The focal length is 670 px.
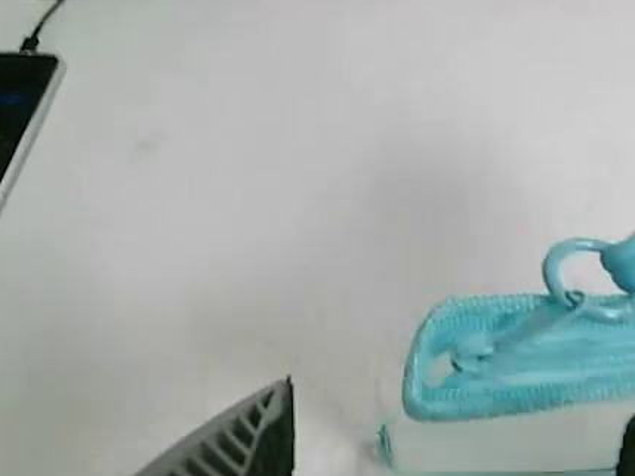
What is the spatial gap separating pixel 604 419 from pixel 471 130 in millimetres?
169

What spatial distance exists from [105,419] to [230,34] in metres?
0.25

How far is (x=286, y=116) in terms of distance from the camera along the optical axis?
410 millimetres

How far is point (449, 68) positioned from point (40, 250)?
0.27 m

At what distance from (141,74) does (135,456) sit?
23.5cm

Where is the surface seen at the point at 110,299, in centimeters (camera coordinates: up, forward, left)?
(-3.5, 38.6, 11.9)

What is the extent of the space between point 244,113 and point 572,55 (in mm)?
195

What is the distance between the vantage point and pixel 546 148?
0.38 m

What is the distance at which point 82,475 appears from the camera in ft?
1.15

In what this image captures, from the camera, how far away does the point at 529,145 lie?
380mm

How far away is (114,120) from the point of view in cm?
42.7

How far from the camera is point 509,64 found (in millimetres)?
399

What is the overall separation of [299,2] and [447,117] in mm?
126

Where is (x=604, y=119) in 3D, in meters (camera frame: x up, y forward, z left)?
(0.066, 0.379, -0.160)

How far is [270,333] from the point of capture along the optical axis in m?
0.36

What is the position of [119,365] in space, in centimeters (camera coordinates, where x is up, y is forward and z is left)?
(-7.1, 37.1, 11.0)

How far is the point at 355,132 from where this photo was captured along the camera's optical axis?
1.311 feet

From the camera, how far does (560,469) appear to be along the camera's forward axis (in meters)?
0.32
